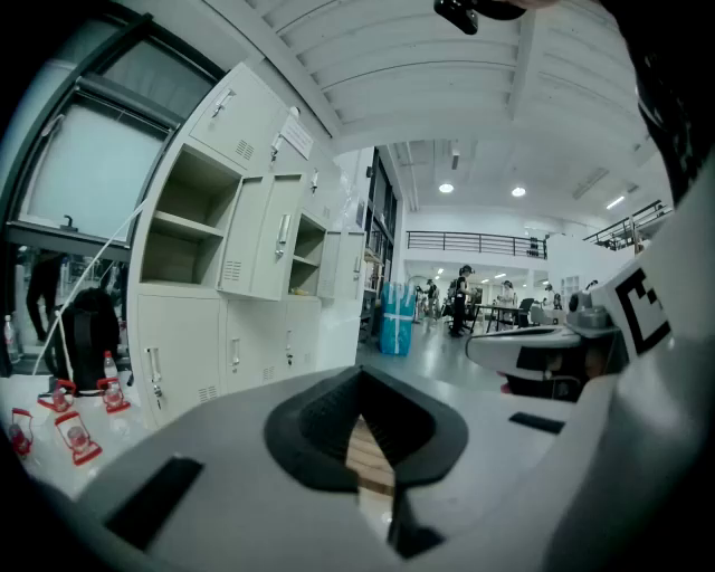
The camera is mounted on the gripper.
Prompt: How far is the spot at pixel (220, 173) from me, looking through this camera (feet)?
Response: 1.4 feet from the camera.

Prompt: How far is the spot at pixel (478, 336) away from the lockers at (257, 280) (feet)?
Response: approx 1.8 feet

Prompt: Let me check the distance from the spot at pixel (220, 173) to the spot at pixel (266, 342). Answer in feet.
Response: It's about 2.3 feet.

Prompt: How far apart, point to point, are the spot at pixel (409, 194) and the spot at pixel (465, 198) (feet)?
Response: My estimate is 7.0 feet.

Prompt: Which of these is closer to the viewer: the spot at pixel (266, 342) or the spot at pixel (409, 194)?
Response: Should be the spot at pixel (266, 342).

